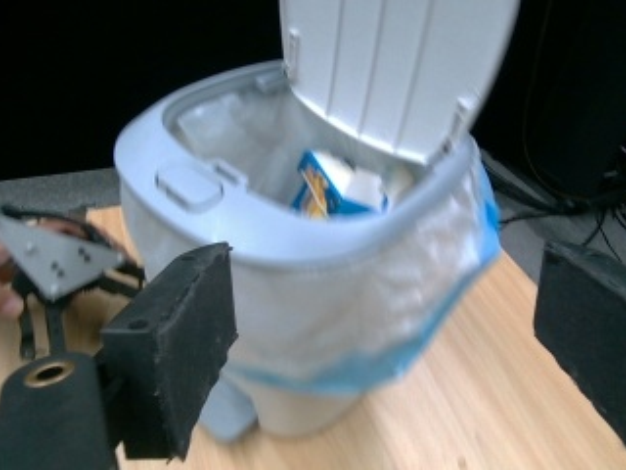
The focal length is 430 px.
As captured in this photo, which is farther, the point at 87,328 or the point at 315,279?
the point at 87,328

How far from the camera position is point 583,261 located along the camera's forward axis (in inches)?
3.13

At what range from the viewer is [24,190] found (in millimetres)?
1432

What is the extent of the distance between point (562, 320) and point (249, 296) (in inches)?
5.88

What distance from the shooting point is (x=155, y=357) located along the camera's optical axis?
0.066 meters

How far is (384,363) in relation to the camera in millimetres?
247

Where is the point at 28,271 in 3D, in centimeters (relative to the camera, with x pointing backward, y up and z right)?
(-33.1, -2.7, -21.0)

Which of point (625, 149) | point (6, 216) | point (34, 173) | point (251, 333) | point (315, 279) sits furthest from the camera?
point (625, 149)

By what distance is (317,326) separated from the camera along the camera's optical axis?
8.79 inches

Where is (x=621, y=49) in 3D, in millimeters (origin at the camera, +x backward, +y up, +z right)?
(-1256, 584, 971)

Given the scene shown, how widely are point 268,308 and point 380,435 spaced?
0.232 m

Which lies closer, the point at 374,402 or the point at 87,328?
the point at 374,402

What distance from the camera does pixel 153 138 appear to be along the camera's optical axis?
0.248m

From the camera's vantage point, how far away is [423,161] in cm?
28.5

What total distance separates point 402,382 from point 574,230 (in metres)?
1.512

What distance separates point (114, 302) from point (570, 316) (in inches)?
18.75

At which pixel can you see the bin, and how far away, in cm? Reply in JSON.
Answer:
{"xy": [325, 284], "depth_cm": 20.4}

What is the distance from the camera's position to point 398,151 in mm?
299
